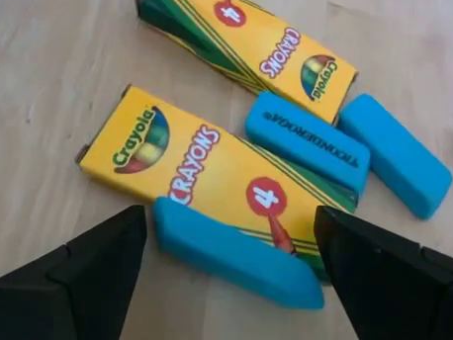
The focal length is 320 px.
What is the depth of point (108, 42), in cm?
13.3
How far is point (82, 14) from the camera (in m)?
0.135
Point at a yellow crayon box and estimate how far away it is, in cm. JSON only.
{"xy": [245, 42], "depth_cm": 13.2}
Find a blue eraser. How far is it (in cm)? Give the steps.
Position in the image: (203, 241)
Edge pixels: (155, 220), (322, 297)
Apparent size = sqrt((322 - 155)**2 + (297 - 220)**2) = 184 px
Physical size ~ 5.8 cm
Distance = focal length * physical size / apparent size = 320 * 5.8 / 184 = 10.1 cm
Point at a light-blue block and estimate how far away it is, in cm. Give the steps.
Position in the image: (285, 128)
Edge pixels: (251, 111), (367, 172)
Apparent size = sqrt((367 - 251)**2 + (172 - 111)**2) = 131 px
Physical size ~ 5.2 cm
Distance = focal length * physical size / apparent size = 320 * 5.2 / 131 = 12.7 cm
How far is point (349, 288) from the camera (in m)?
0.086
